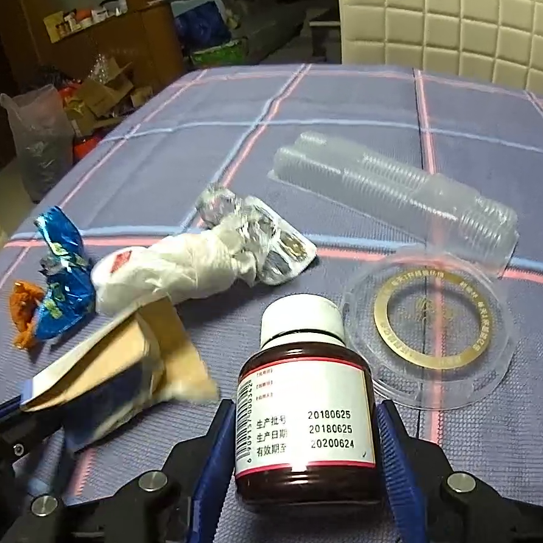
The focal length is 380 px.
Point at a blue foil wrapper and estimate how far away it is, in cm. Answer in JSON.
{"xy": [69, 301], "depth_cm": 18.5}
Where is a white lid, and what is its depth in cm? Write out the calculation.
Location: (296, 312)
Edge pixels: (261, 321), (341, 317)
Apparent size = sqrt((341 - 261)^2 + (321 - 317)^2) = 80 px
Actual size ≈ 2.7 cm
Distance from the camera = focal length * actual size / apparent size = 380 * 2.7 / 80 = 12.8 cm
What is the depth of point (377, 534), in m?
0.122
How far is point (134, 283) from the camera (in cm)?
16.5
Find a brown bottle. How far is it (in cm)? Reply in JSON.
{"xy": [306, 403], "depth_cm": 9.7}
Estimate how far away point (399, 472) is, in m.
0.084
